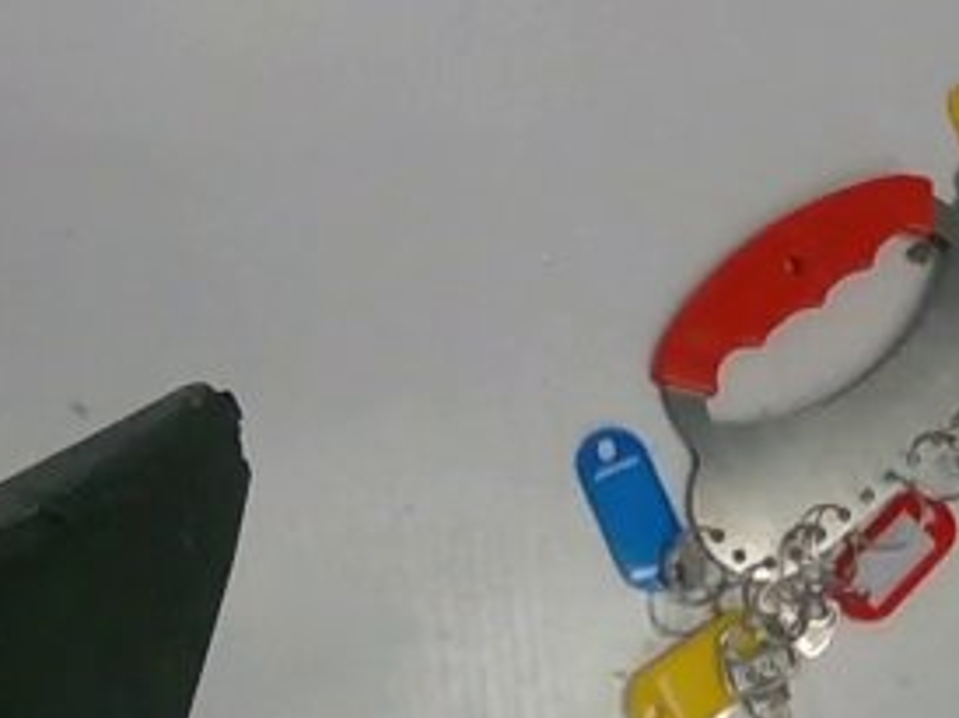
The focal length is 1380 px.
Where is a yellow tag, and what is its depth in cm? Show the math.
Location: (673, 695)
Opposite edges: (668, 648), (719, 715)
Size in pixels = √((719 - 668)² + (715 - 648)²) = 84 px
Actual size ≈ 2.4 cm
Depth = focal length × actual size / size in pixels = 1380 × 2.4 / 84 = 39.4 cm
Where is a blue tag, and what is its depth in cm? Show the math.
Location: (628, 495)
Opposite edges: (598, 433), (664, 577)
Size in pixels = √((664 - 598)² + (577 - 433)²) = 158 px
Actual size ≈ 4.5 cm
Depth = focal length × actual size / size in pixels = 1380 × 4.5 / 158 = 39.3 cm
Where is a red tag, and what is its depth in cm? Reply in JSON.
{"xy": [901, 548], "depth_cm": 42.1}
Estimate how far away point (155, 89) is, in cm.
38.8
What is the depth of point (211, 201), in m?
0.384
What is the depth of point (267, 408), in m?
0.372
